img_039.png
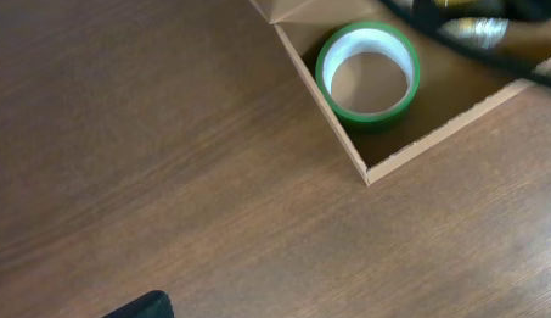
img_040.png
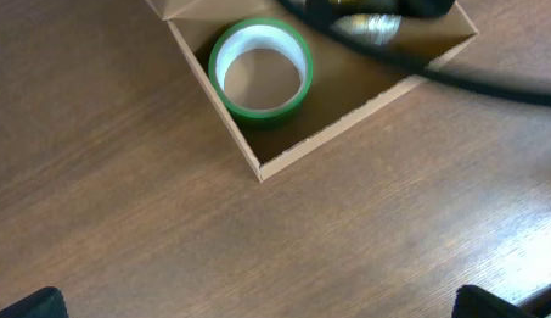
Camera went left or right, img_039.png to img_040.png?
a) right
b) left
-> a) right
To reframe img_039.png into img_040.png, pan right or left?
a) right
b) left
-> a) right
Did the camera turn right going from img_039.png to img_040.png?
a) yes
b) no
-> a) yes
